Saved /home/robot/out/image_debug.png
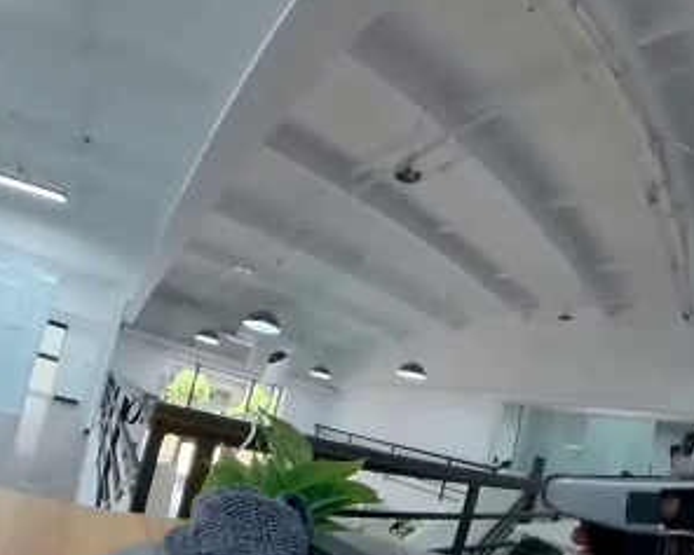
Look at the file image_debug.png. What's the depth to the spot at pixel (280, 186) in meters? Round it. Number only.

4.2

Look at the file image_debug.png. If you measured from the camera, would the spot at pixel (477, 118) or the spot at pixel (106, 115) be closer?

spot at pixel (477, 118)

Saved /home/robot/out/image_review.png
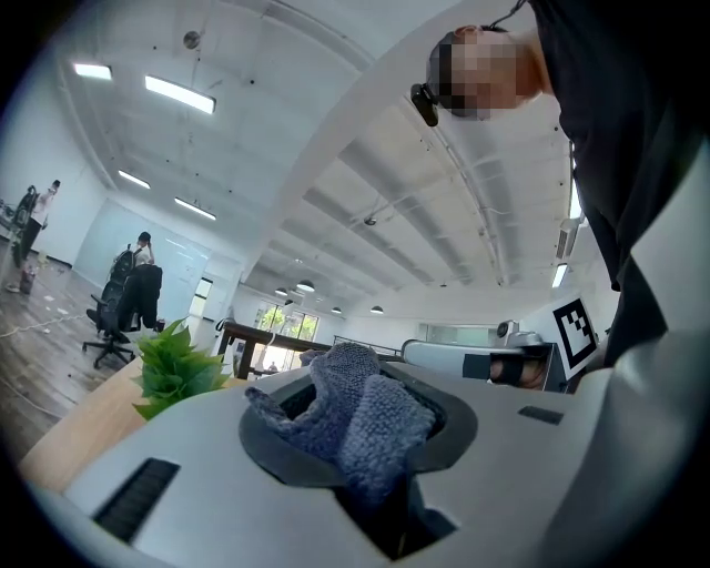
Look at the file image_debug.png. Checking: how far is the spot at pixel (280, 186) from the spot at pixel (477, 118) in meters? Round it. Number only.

2.3

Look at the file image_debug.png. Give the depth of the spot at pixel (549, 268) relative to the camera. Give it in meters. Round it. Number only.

4.7

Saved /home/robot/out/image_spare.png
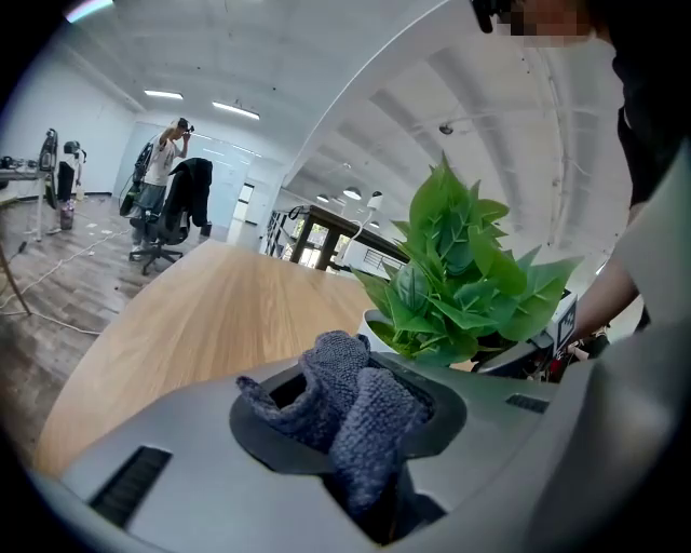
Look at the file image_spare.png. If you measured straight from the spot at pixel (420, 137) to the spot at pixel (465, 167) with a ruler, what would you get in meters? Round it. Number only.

1.3

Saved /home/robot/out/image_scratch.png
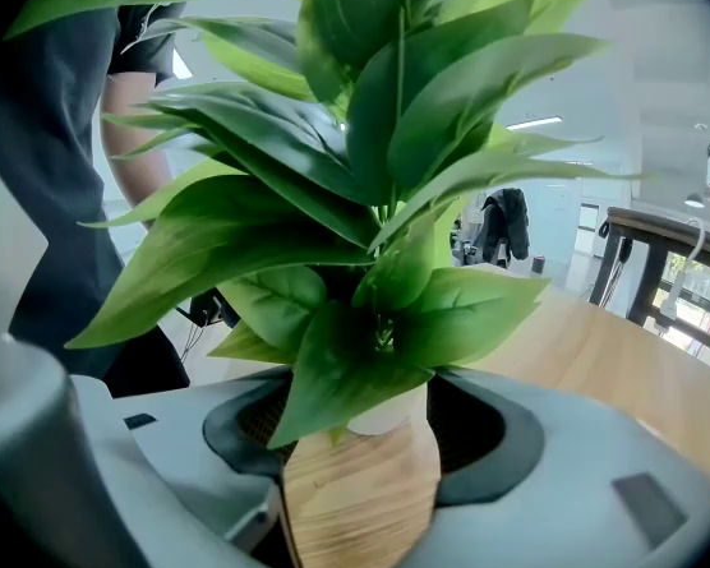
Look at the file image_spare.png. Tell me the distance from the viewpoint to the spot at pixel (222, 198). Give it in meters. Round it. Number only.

3.6

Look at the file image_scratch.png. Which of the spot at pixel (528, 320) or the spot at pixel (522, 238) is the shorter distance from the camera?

spot at pixel (528, 320)

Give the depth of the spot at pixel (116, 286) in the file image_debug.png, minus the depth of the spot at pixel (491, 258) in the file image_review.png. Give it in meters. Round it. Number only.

1.5

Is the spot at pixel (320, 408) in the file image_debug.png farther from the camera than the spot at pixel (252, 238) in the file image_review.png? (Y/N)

Y.

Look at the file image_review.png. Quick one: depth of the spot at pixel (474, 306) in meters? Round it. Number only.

4.8

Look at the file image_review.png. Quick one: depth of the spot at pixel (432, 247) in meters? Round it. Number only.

3.7

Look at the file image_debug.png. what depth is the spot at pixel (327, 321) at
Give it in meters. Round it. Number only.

7.0

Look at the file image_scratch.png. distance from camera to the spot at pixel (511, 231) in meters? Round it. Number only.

1.4

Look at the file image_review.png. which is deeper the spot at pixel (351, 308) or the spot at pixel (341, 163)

spot at pixel (351, 308)

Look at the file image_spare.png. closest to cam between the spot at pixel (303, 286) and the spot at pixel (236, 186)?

spot at pixel (303, 286)

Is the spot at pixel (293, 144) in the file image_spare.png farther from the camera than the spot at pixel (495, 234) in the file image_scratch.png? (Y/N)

Y.

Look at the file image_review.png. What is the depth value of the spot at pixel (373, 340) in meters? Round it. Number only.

6.4

